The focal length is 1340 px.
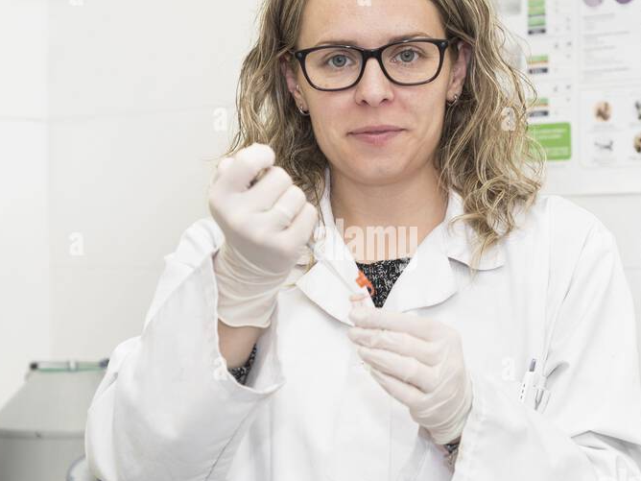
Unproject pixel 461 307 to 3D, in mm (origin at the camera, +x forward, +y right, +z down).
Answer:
(1462, 154, 74)

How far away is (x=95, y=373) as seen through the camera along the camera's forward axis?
7.35 ft

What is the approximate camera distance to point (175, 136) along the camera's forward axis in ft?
8.48

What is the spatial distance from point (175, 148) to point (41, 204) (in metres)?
0.37

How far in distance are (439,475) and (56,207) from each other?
162 cm

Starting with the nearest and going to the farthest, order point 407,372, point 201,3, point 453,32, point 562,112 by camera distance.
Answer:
point 407,372 → point 453,32 → point 562,112 → point 201,3

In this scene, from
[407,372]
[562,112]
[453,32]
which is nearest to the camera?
[407,372]

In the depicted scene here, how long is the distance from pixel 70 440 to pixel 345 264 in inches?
33.9

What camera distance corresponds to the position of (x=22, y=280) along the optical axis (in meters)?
2.75

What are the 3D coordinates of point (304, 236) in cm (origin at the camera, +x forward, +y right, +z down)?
(126, -1, 0)

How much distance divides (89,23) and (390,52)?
1421 millimetres

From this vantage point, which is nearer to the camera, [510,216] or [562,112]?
[510,216]

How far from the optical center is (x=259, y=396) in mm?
1341

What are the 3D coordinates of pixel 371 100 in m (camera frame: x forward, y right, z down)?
(1.40, 0.05, -0.15)

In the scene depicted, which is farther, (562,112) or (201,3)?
(201,3)

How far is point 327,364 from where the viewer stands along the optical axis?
1.45 metres

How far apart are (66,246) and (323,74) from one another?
1420 millimetres

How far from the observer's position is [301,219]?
4.15ft

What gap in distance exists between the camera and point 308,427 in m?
1.43

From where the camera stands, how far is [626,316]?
1.42 metres

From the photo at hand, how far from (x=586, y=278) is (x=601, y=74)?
2.20 feet

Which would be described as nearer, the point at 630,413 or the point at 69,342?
the point at 630,413

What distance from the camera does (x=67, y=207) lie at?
2756 mm
